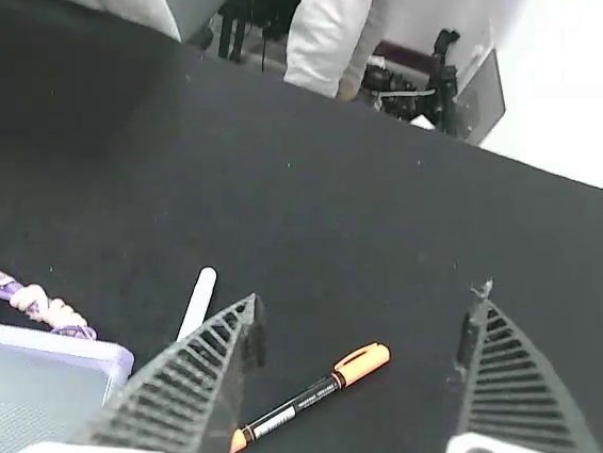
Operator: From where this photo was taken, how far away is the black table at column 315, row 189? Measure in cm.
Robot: 40.2 centimeters
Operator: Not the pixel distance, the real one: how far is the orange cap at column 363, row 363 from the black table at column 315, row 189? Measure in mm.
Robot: 148 millimeters
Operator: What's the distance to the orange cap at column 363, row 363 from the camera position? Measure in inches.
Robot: 13.0 inches
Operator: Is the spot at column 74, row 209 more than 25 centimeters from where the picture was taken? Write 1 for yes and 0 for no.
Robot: 1
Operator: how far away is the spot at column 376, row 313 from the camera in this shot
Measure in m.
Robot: 0.353 meters
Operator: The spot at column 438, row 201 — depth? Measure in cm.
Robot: 42.6 centimeters
